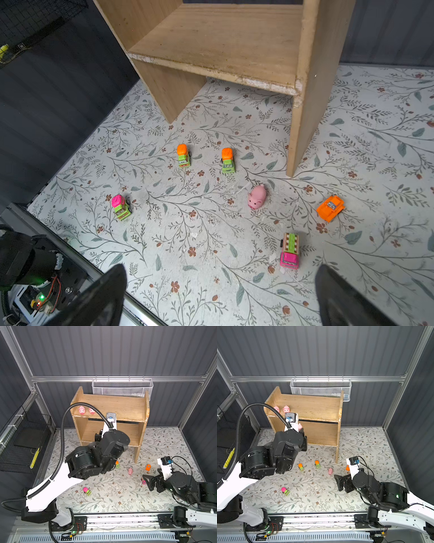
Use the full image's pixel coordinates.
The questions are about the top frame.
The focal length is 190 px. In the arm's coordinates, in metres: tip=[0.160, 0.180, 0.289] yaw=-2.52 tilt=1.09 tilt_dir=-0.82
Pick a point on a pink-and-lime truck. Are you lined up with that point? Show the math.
Pink-and-lime truck: pixel (119, 203)
Going straight down, the gripper lands at: (259, 296)
Error right in the picture ≈ -0.298 m
Error up in the picture ≈ 0.174 m
Picture right, in the arm's axes = (cos(yaw), sin(yaw)) = (cos(-2.52), sin(-2.52)) = (-0.813, -0.582)
Picture up, in the arm's axes = (-sin(yaw), cos(yaw)) = (0.582, -0.813)
Move = error right × picture right + error up × picture up = -0.298 × (-0.813, -0.582) + 0.174 × (0.582, -0.813) = (0.344, 0.032) m
Goal = tip + move = (0.160, 0.180) + (0.344, 0.032) = (0.504, 0.212) m
Distance to move = √(0.344² + 0.032²) = 0.345 m
Lined up (within 0.02 m)? 0.345 ≥ 0.02, so no
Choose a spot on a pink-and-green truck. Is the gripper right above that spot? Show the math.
Pink-and-green truck: pixel (291, 251)
Going straight down, the gripper lands at: (259, 296)
Error right in the picture ≈ 0.062 m
Error up in the picture ≈ 0.057 m
Picture right, in the arm's axes = (cos(yaw), sin(yaw)) = (cos(-2.52), sin(-2.52)) = (-0.813, -0.582)
Picture up, in the arm's axes = (-sin(yaw), cos(yaw)) = (0.582, -0.813)
Move = error right × picture right + error up × picture up = 0.062 × (-0.813, -0.582) + 0.057 × (0.582, -0.813) = (-0.017, -0.082) m
Goal = tip + move = (0.160, 0.180) + (-0.017, -0.082) = (0.143, 0.098) m
Distance to move = √((-0.017)² + (-0.082)²) = 0.084 m
Lined up (within 0.02 m)? 0.084 ≥ 0.02, so no
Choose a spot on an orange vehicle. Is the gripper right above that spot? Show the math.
Orange vehicle: pixel (330, 207)
Going straight down, the gripper lands at: (259, 296)
Error right in the picture ≈ 0.143 m
Error up in the picture ≈ 0.122 m
Picture right, in the arm's axes = (cos(yaw), sin(yaw)) = (cos(-2.52), sin(-2.52)) = (-0.813, -0.582)
Picture up, in the arm's axes = (-sin(yaw), cos(yaw)) = (0.582, -0.813)
Move = error right × picture right + error up × picture up = 0.143 × (-0.813, -0.582) + 0.122 × (0.582, -0.813) = (-0.045, -0.182) m
Goal = tip + move = (0.160, 0.180) + (-0.045, -0.182) = (0.115, -0.002) m
Distance to move = √((-0.045)² + (-0.182)²) = 0.187 m
Lined up (within 0.02 m)? 0.187 ≥ 0.02, so no
